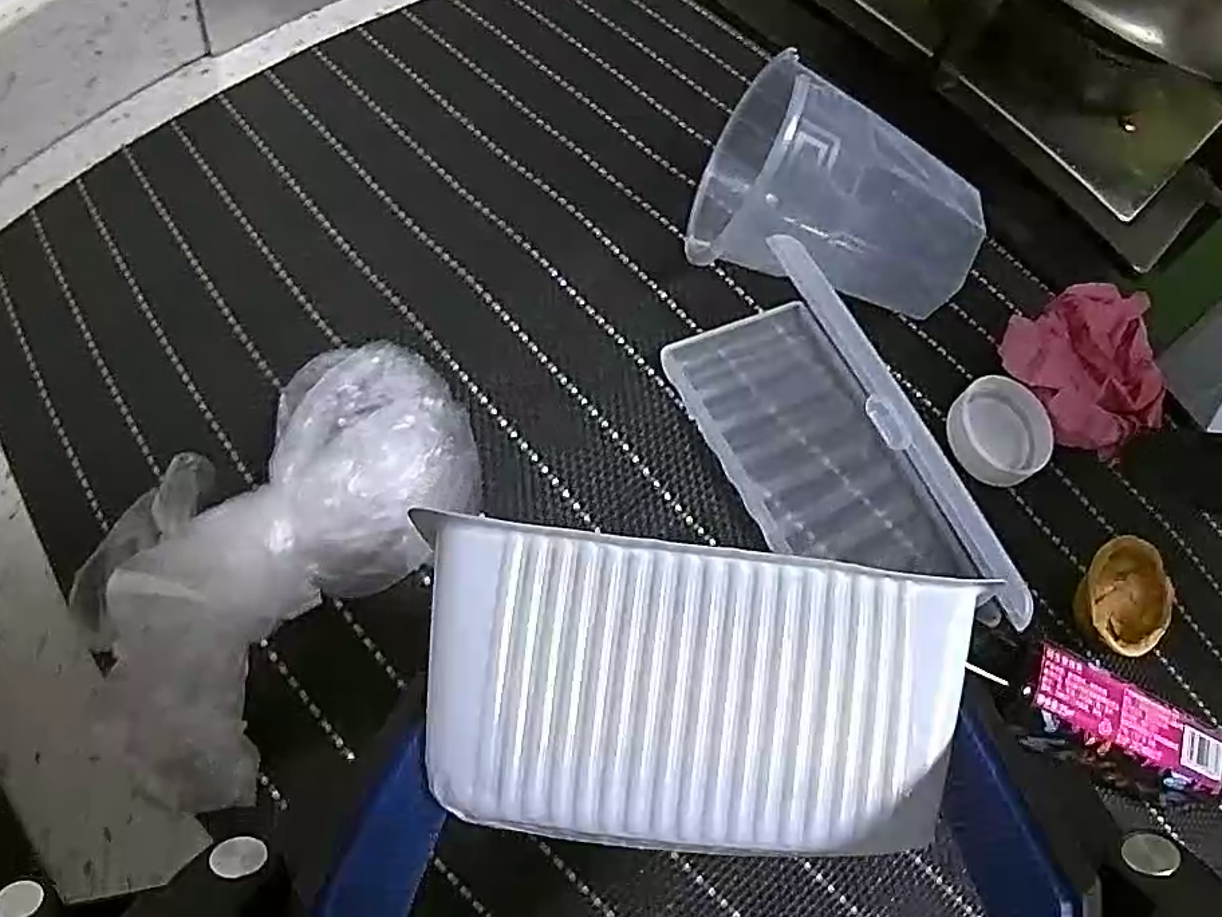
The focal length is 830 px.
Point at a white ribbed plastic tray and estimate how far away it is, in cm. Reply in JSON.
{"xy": [637, 692], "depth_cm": 9.8}
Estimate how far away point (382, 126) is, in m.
0.245
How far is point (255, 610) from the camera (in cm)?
14.9
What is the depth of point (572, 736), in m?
0.097
